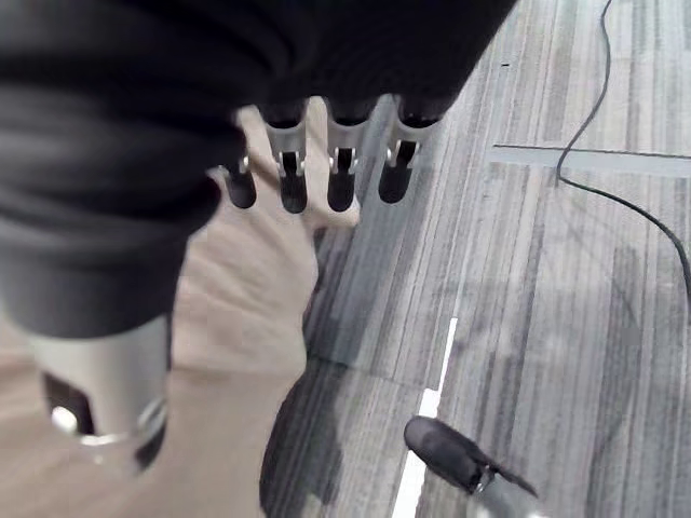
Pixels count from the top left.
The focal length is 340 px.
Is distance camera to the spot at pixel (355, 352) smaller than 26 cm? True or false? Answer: False
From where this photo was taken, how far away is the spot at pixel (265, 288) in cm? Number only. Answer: 36.6
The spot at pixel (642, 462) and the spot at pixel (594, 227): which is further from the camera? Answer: spot at pixel (594, 227)
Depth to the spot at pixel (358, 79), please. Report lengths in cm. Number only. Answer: 7.6
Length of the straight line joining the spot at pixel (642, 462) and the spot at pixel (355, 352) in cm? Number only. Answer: 42.7
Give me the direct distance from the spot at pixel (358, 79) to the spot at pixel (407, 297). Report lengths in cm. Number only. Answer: 56.7
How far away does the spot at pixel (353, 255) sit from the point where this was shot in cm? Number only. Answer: 69.2
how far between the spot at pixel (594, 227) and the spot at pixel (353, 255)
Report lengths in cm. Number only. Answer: 41.7
